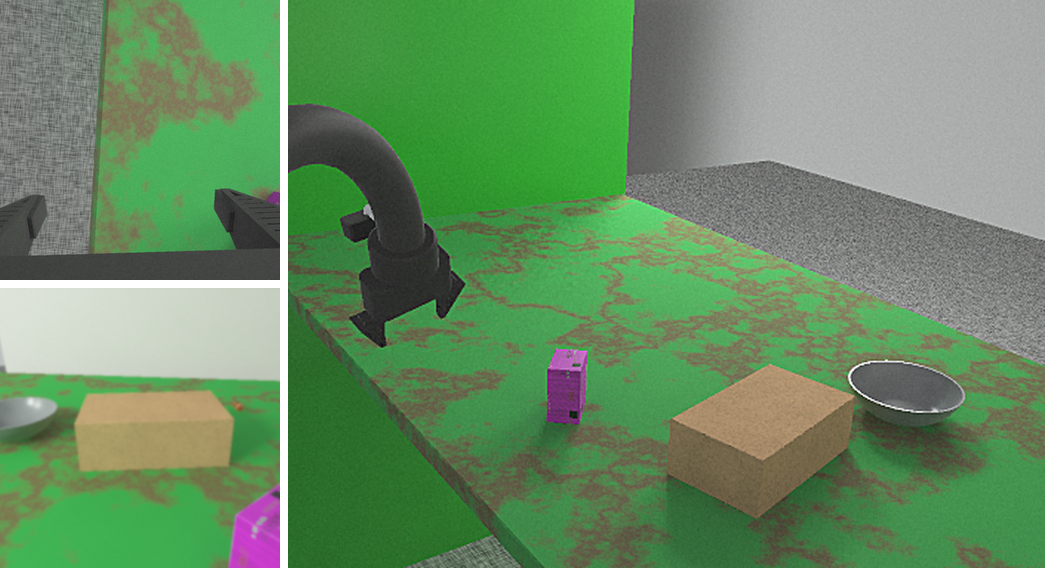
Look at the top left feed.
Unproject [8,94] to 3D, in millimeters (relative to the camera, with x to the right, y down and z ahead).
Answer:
(-518, -180, 1084)

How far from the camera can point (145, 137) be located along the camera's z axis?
0.271 m

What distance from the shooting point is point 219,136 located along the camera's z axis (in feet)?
0.961

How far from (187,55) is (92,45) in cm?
98.0

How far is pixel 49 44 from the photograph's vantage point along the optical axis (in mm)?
1133

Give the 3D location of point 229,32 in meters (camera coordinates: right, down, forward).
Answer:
(0.092, -0.112, 0.300)

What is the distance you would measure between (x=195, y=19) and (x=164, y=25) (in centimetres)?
3.5

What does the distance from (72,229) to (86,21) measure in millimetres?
866

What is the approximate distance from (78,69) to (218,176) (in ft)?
3.251

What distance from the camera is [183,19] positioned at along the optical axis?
0.287 metres

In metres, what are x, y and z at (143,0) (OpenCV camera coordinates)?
(0.003, -0.136, 0.276)

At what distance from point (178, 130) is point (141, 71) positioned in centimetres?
6.7

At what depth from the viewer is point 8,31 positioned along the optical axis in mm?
1092

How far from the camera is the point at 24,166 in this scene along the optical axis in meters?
1.090

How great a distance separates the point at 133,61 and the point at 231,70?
0.104 m

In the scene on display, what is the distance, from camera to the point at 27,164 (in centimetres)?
109.4

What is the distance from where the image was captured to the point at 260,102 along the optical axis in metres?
0.308

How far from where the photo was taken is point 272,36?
0.315 meters
